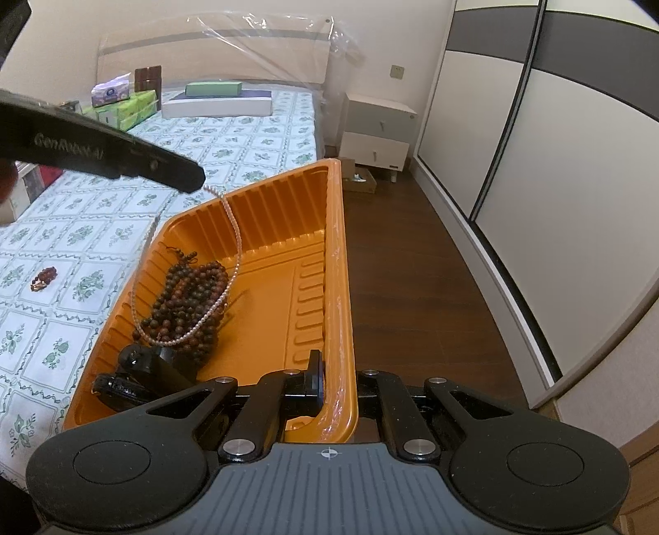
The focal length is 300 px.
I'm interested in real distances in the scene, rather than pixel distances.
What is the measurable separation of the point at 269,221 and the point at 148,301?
14.8cm

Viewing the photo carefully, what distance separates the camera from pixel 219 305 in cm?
25.8

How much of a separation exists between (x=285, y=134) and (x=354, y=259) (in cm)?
63.2

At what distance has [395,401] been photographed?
0.255 feet

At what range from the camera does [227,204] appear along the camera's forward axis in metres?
0.303

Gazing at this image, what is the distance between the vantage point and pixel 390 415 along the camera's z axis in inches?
2.76

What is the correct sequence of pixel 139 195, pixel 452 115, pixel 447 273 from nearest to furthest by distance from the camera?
pixel 139 195, pixel 447 273, pixel 452 115

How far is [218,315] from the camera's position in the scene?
0.824 ft

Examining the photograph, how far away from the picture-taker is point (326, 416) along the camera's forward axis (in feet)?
0.299

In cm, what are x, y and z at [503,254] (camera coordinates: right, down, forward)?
(71.3, -12.1, 112.0)

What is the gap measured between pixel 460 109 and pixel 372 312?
4.012ft

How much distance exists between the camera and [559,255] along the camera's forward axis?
31.93 inches

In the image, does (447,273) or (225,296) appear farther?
(447,273)

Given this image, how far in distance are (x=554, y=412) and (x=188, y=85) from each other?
162.6 centimetres

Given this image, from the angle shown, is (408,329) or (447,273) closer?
(408,329)

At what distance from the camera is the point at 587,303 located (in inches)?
27.07

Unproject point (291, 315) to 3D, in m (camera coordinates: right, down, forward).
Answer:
(-0.030, 0.024, 0.240)

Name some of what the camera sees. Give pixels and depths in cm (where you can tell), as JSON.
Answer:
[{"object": "pale pearl necklace", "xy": [231, 251]}, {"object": "nightstand", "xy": [377, 136], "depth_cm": 159.4}, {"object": "orange tray", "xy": [288, 313], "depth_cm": 24.2}, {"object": "patterned bedspread", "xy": [82, 231], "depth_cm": 35.3}, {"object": "small red bead bracelet", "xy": [44, 277]}]
